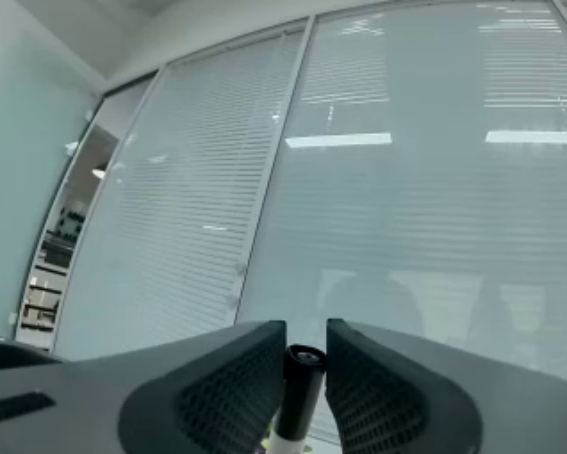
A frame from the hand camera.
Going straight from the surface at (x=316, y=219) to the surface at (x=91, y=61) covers 261.8 cm.
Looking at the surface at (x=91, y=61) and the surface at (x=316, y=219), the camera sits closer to the surface at (x=316, y=219).
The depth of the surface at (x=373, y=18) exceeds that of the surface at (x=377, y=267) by 26.2 cm.
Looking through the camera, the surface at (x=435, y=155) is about 63.8 cm away.
